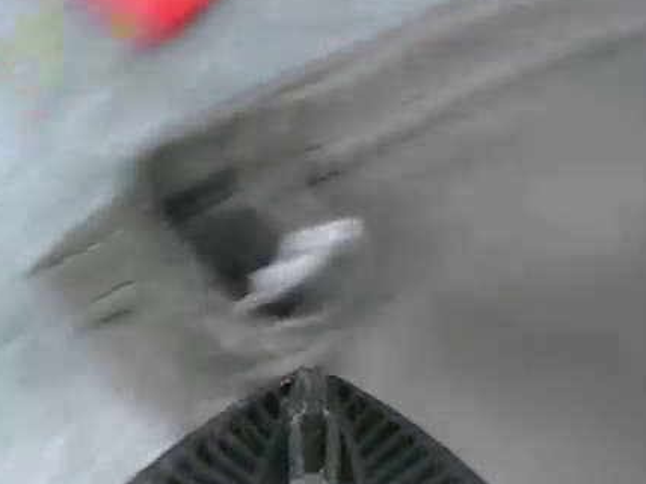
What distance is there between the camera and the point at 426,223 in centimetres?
17.3

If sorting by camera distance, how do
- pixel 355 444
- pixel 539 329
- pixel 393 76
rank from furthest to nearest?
pixel 539 329 → pixel 393 76 → pixel 355 444

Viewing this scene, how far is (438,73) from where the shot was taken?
0.159 m

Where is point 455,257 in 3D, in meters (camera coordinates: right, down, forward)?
(0.034, 0.004, 0.175)

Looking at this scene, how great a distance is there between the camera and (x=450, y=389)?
188 millimetres

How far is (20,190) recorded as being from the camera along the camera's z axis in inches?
6.86

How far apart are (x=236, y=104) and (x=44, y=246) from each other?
6.2 centimetres

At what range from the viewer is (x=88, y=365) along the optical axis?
0.189 metres

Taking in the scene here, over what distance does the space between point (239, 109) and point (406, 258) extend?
0.183ft

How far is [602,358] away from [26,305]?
15.6 cm

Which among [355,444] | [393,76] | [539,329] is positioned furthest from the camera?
[539,329]

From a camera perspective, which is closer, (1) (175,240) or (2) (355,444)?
(2) (355,444)

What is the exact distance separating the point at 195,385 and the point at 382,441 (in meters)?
0.090

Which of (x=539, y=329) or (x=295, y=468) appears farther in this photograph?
(x=539, y=329)

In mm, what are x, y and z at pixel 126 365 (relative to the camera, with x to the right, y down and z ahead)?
(-54, 34, 189)

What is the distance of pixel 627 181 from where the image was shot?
0.547 ft

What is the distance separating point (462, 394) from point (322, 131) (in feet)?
0.272

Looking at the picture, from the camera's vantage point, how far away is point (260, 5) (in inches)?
6.15

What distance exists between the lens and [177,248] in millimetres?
178

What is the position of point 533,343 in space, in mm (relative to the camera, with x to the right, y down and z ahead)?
(58, 28, 182)

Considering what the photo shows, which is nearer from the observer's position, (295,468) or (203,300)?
(295,468)

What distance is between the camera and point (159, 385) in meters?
0.190
